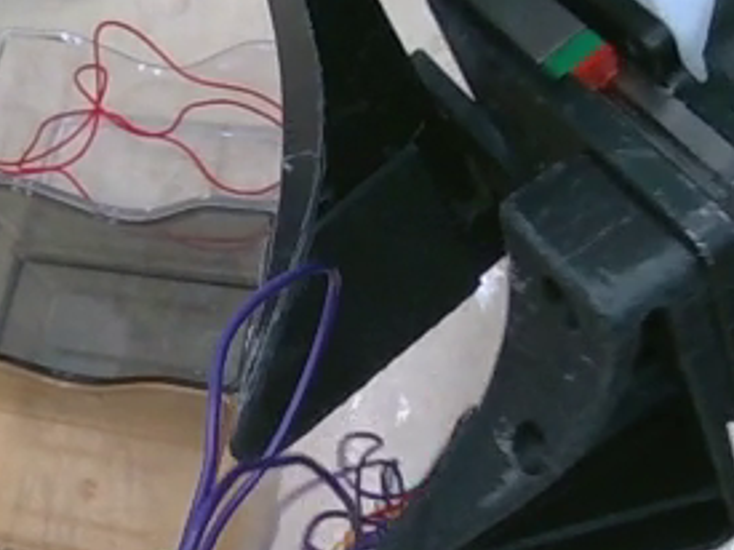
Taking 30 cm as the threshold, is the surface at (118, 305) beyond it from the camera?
Yes.

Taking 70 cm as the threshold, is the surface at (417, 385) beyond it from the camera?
No.

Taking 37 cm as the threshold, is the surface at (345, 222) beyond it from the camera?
No.

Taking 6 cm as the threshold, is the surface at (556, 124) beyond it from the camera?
Yes.

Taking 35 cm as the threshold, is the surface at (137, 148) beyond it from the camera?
Yes.

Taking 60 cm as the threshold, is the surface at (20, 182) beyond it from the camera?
No.

